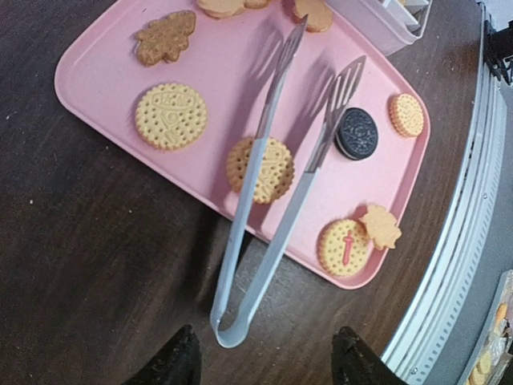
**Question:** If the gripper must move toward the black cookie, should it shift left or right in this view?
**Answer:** right

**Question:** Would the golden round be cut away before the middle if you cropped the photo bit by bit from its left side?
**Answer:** yes

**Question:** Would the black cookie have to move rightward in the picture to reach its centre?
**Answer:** no

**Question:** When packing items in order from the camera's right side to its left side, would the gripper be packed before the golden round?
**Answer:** yes

